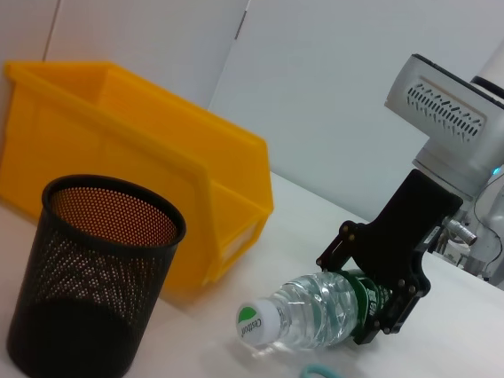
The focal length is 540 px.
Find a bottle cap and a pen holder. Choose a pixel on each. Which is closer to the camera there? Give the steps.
Bottle cap: at (257, 318), depth ≈ 36.9 cm
Pen holder: at (84, 303), depth ≈ 30.3 cm
Depths: 30.3 < 36.9
Answer: pen holder
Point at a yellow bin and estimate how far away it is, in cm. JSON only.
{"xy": [84, 117], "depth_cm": 41.4}
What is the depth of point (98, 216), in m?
0.35
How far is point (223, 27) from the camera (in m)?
0.77
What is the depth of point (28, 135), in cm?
43.6
